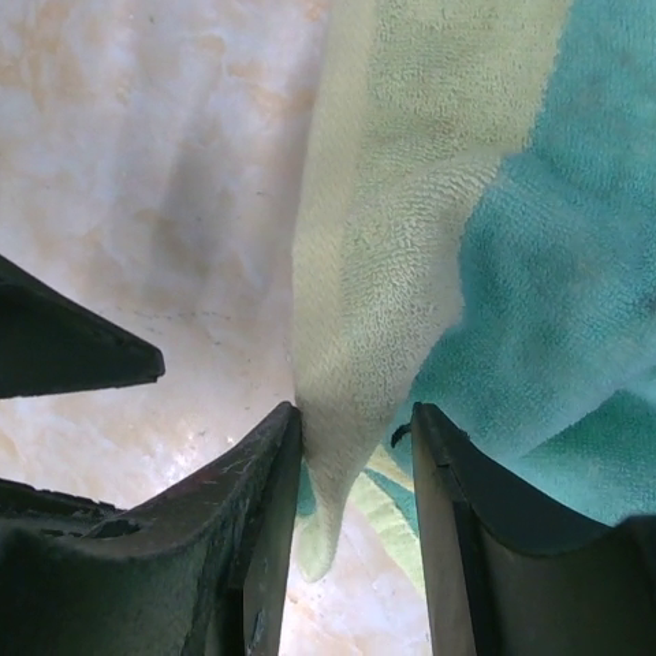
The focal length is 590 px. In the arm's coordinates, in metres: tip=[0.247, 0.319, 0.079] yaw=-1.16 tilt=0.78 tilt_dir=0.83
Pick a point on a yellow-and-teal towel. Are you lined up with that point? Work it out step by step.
Yellow-and-teal towel: pixel (626, 238)
Spot straight below the gripper: (359, 413)
Error right in the picture ≈ 0.061 m
Error up in the picture ≈ 0.044 m
Picture right, in the arm's axes = (cos(yaw), sin(yaw)) = (cos(-1.16), sin(-1.16)) = (0.399, -0.917)
Picture up, in the arm's axes = (-sin(yaw), cos(yaw)) = (0.917, 0.399)
Move = error right × picture right + error up × picture up = 0.061 × (0.399, -0.917) + 0.044 × (0.917, 0.399) = (0.065, -0.038) m
Target = tip + move = (0.247, 0.319) + (0.065, -0.038) = (0.312, 0.281) m
Length of the move = √(0.065² + (-0.038)²) = 0.075 m
Lined up (within 0.02 m)? 0.075 ≥ 0.02, so no
